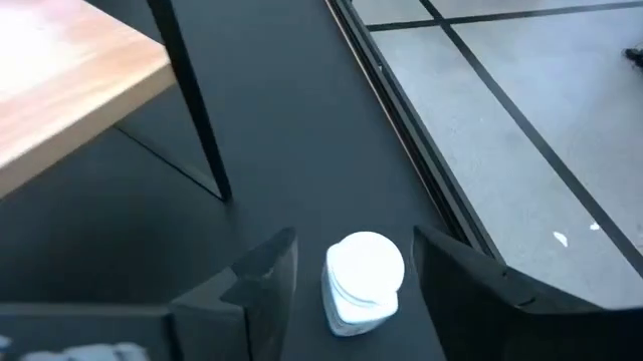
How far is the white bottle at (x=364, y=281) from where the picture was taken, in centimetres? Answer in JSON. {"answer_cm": 16.9}
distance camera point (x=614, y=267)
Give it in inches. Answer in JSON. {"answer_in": 44.9}
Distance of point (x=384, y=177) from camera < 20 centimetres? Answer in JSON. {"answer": false}
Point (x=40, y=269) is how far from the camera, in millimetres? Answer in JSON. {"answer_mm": 241}
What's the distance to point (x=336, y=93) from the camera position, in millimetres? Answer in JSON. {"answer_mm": 372}
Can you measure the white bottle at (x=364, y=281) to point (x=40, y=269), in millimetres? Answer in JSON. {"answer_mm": 244}
